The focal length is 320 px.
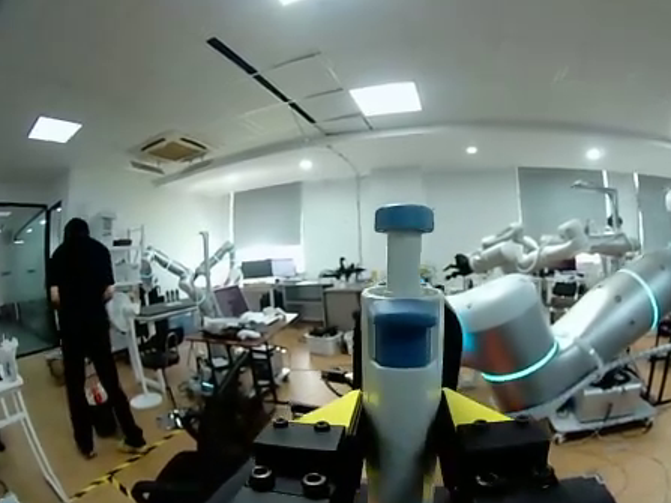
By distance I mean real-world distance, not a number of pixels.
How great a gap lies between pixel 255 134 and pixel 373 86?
163.9 cm

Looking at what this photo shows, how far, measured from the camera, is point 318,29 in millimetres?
1711

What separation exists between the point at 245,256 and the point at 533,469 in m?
6.320

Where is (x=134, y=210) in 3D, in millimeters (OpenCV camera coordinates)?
(-3273, -688, 4360)

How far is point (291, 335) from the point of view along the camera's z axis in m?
4.549

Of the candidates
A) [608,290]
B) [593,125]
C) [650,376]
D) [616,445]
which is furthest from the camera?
[593,125]

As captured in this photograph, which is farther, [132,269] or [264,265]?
[264,265]

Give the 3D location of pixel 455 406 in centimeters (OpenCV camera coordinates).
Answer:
(3.4, 4.6, 8.1)

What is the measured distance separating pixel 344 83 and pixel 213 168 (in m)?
2.542

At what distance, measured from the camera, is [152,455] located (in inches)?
59.37

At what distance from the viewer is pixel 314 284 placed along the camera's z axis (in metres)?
5.291

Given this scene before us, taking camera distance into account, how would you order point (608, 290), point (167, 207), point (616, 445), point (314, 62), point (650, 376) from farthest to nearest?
point (167, 207), point (314, 62), point (650, 376), point (616, 445), point (608, 290)

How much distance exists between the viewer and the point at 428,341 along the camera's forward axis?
0.263 ft

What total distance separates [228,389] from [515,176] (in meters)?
4.975

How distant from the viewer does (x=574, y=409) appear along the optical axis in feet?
4.555

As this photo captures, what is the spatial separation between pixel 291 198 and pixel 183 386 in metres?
3.900

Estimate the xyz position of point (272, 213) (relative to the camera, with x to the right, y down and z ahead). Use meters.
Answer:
(-1.192, -0.702, 5.881)

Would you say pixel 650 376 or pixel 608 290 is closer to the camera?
pixel 608 290

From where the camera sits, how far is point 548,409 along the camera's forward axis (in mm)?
266

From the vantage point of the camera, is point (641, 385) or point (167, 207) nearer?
point (641, 385)

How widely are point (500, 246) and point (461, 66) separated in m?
1.631

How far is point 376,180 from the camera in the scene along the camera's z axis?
5.088 m

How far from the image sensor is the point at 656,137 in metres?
2.197
